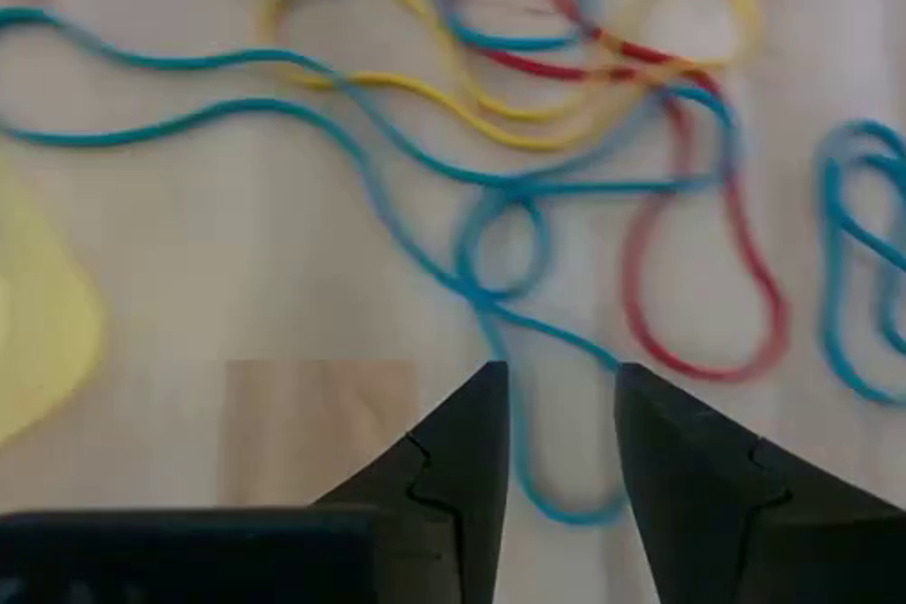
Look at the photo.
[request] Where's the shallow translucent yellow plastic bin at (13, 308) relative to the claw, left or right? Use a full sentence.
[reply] With respect to the fingers, the shallow translucent yellow plastic bin at (13, 308) is located on the left.
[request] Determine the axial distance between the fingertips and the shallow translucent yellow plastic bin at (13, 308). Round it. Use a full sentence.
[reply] The shallow translucent yellow plastic bin at (13, 308) lies ahead of the gripper tips, along the gripper axis, by 0.02 m.
